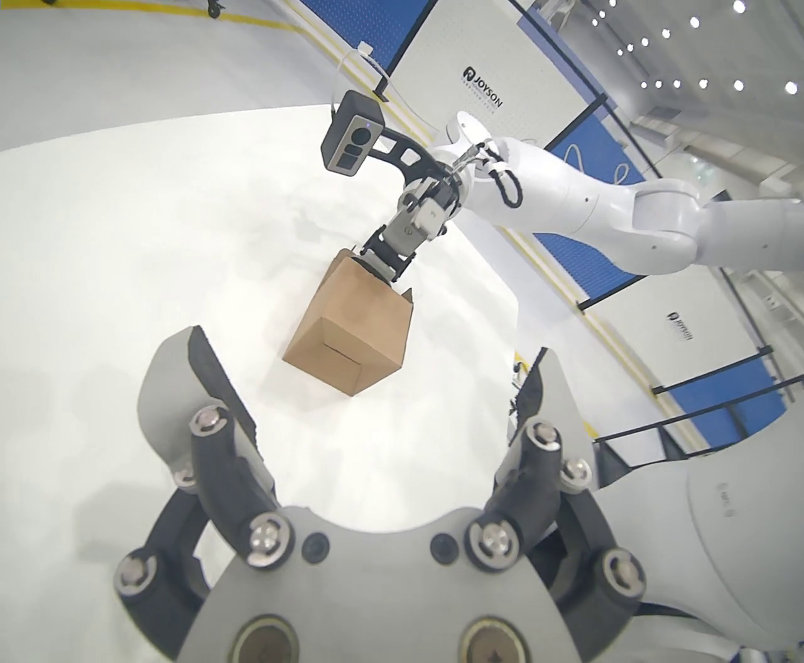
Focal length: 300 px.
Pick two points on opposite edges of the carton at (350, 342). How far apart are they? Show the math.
Real span: about 13.8 cm
Edges: (328, 384), (391, 268)
Span in the image = sqrt((391 - 328)^2 + (384 - 268)^2) = 132 px
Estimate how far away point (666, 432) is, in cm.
160.7
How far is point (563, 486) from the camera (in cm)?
7.6
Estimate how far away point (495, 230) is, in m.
2.785
